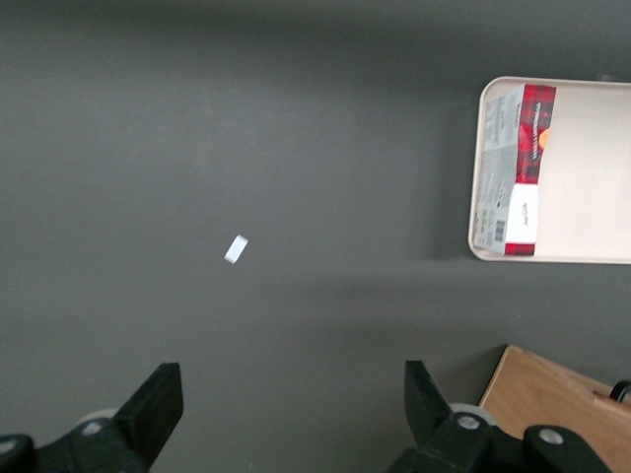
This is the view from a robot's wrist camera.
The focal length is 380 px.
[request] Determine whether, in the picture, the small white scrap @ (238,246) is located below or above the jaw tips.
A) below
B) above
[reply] B
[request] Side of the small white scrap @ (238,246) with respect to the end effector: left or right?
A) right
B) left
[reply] B
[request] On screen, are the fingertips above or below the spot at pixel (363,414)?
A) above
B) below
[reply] A
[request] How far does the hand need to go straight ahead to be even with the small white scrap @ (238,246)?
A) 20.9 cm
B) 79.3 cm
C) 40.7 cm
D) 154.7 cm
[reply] C
